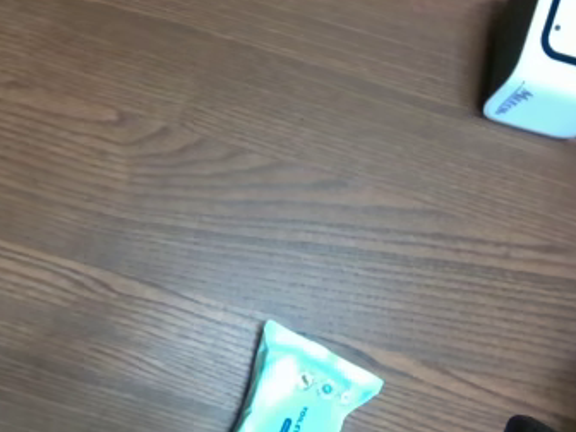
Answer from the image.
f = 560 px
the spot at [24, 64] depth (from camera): 41.2 cm
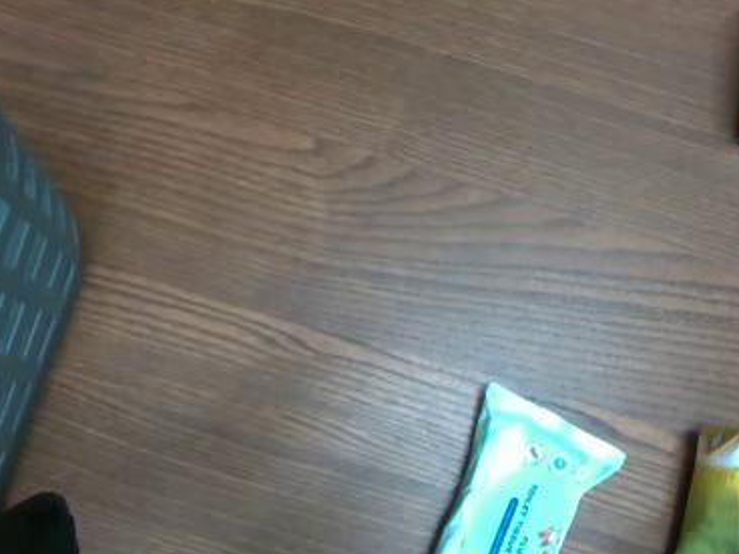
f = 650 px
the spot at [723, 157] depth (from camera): 44.5 cm
